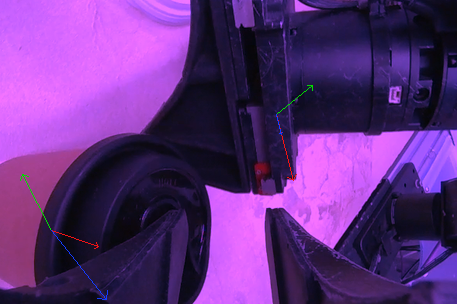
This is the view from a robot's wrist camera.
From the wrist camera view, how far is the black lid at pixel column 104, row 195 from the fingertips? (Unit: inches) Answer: about 2.1 inches
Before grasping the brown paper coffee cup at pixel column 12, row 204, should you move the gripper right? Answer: no
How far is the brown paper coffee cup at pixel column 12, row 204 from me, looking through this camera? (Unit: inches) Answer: about 5.6 inches
